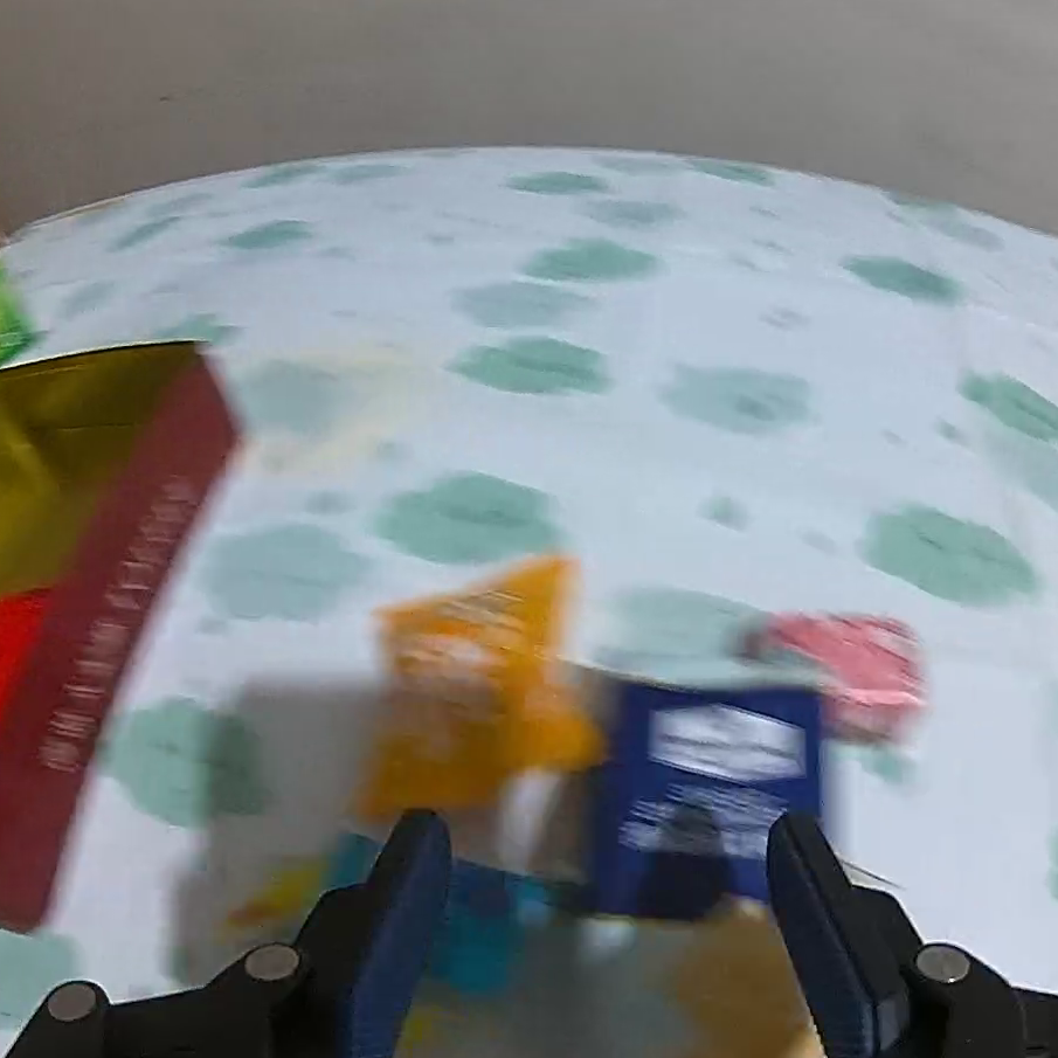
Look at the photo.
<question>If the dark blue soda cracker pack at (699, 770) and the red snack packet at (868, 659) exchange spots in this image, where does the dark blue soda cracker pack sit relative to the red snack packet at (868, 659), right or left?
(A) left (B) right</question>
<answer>B</answer>
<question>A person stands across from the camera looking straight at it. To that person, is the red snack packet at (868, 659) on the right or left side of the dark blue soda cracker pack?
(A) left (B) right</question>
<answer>A</answer>
